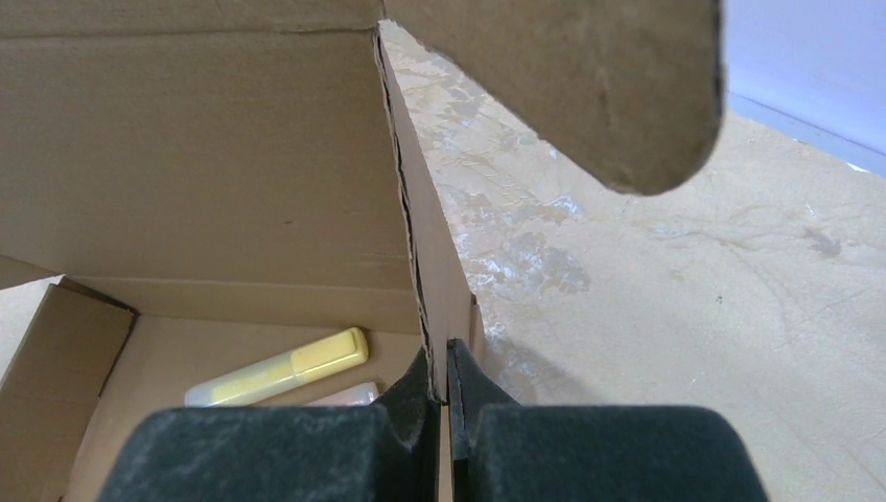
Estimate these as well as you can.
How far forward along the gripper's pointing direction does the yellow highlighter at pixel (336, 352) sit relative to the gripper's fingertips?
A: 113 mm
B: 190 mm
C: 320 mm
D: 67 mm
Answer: D
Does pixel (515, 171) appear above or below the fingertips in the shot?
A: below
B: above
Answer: B
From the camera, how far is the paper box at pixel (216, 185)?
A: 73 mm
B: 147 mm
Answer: B
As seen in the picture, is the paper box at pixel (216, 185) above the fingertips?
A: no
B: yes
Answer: B
